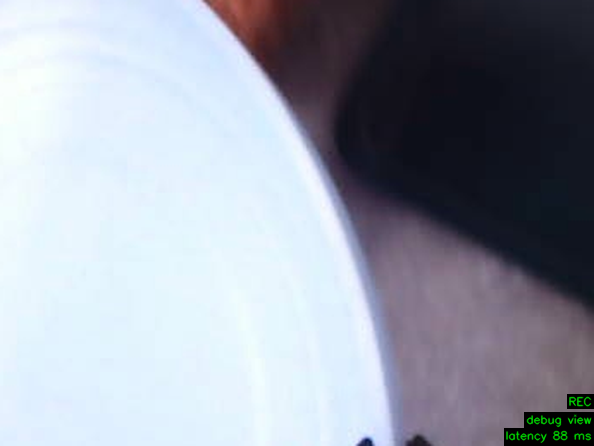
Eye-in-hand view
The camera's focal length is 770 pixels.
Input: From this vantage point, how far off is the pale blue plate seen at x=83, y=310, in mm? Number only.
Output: 184
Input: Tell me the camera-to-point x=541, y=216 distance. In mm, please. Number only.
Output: 264
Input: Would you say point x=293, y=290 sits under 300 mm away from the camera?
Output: yes
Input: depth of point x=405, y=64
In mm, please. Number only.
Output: 304
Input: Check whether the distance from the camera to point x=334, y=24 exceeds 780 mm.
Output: no
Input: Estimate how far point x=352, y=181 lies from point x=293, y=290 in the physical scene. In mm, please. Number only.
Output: 162
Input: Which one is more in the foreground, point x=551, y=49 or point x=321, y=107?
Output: point x=551, y=49
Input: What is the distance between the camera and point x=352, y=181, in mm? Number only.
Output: 307
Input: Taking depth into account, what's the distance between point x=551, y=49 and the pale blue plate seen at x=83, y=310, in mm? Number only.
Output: 187
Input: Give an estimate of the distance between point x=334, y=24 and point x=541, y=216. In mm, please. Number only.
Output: 122
